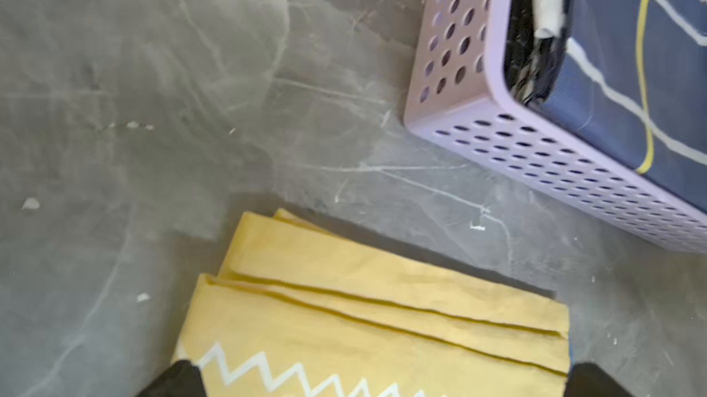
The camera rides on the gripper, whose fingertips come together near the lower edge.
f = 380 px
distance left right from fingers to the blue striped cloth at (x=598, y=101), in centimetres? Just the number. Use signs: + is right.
12.7

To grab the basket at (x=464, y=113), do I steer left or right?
right

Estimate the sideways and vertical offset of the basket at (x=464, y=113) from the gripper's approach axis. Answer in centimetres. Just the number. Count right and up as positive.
(4.0, 2.9)

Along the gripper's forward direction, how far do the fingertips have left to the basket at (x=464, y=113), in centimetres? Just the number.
10.5

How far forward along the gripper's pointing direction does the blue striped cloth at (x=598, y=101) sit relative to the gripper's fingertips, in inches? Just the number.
6.0

